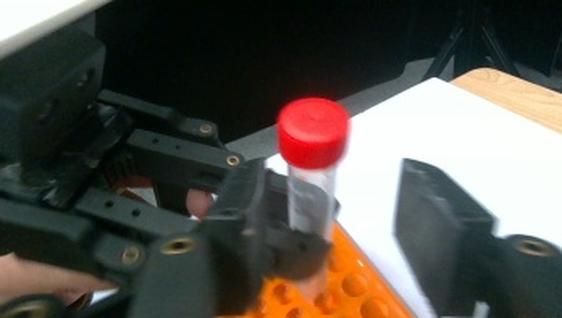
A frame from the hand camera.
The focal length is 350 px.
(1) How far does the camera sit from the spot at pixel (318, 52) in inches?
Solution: 47.2 in
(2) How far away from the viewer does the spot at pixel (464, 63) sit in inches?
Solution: 54.6 in
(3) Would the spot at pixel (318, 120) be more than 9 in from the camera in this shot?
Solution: no
